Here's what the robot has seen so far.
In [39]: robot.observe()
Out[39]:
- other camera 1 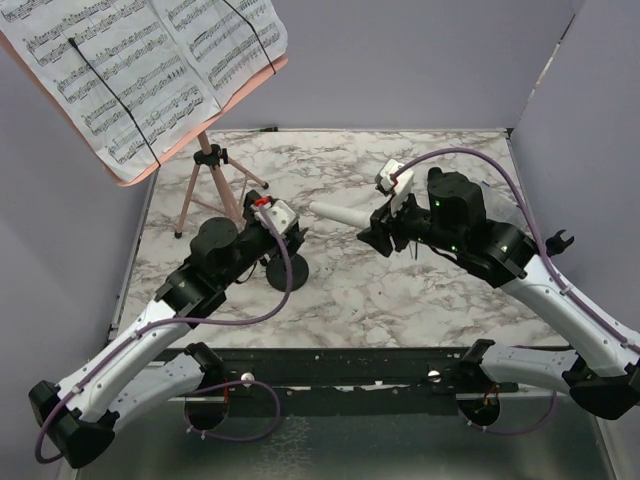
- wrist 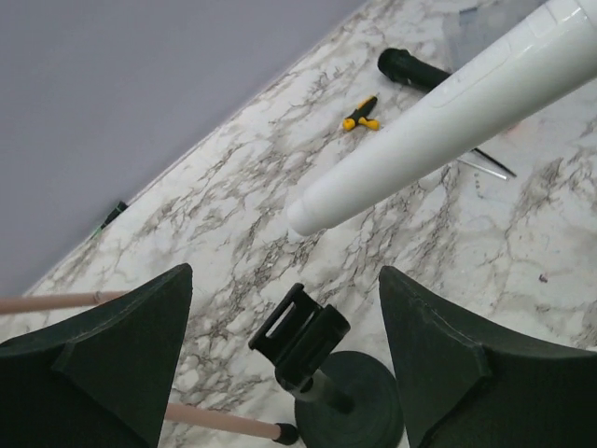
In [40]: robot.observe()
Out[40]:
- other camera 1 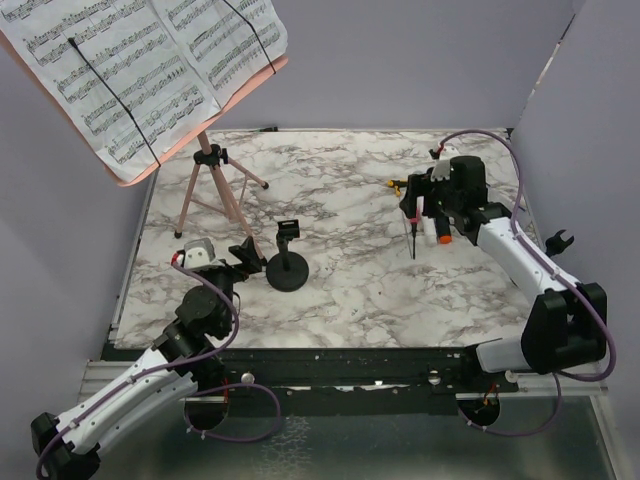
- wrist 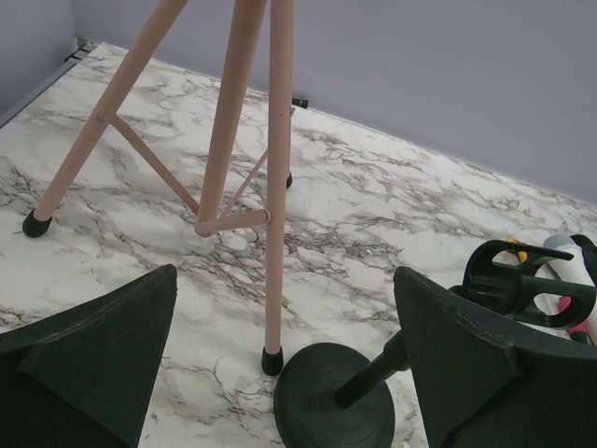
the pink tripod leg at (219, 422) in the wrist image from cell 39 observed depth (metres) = 0.32
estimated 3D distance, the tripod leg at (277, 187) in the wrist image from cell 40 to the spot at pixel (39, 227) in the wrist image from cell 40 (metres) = 0.24
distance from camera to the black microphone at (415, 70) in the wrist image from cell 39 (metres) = 0.56
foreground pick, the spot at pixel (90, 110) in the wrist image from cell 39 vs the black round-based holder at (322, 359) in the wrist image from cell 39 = black round-based holder at (322, 359) in the wrist image from cell 39
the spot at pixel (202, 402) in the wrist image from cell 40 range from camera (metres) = 0.30
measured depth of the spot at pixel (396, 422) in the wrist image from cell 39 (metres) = 0.35
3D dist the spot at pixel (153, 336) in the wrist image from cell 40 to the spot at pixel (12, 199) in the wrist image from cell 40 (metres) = 0.34
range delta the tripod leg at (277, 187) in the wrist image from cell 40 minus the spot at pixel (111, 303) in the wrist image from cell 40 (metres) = 0.15
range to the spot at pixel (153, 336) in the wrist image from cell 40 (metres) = 0.12
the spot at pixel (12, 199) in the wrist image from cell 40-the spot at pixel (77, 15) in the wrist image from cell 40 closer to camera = spot at pixel (12, 199) in the wrist image from cell 40
